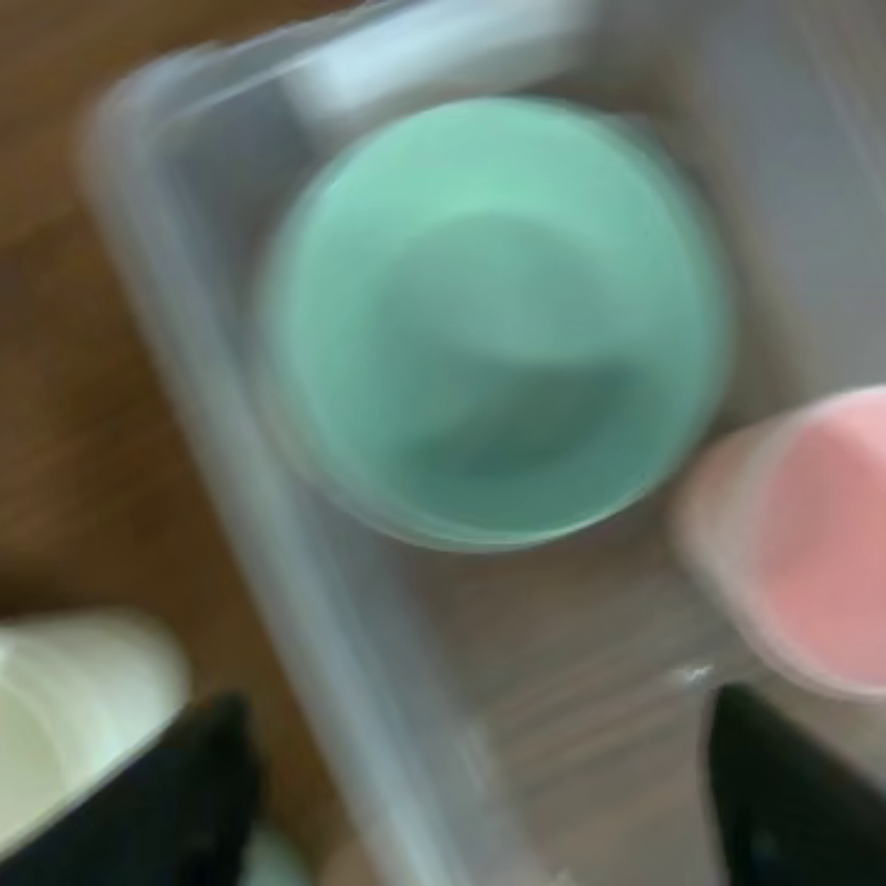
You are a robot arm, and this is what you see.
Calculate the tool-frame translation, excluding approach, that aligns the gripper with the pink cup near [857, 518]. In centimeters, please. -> The alignment correction needed for the pink cup near [857, 518] in the gripper frame is 9.1 cm right and 3.0 cm down.
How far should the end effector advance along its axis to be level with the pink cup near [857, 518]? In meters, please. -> That'd be 0.098 m.
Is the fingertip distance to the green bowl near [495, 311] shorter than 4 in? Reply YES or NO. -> NO
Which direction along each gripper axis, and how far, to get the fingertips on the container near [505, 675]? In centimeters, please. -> Go 0.5 cm right, 12.8 cm down and 15.0 cm forward.
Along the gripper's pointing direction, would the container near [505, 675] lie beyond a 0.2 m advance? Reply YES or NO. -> NO
